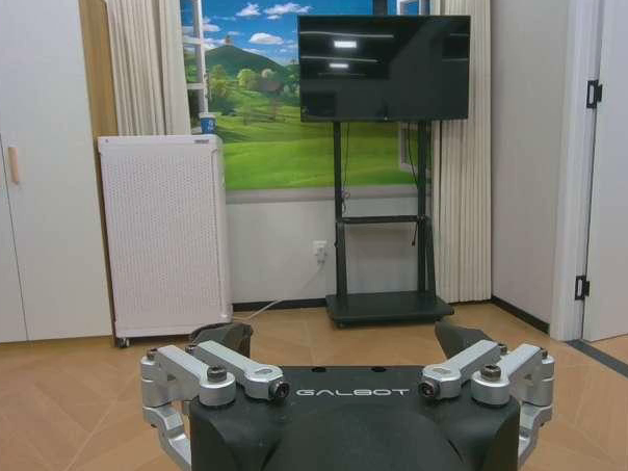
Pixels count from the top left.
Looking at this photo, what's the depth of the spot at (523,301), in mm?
2289 millimetres
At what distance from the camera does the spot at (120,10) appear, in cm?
216.9 centimetres
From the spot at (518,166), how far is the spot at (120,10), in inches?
91.5 inches
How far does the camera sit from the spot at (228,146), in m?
2.456 metres
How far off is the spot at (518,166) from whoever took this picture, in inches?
89.7 inches
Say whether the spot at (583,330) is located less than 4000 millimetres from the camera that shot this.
Yes
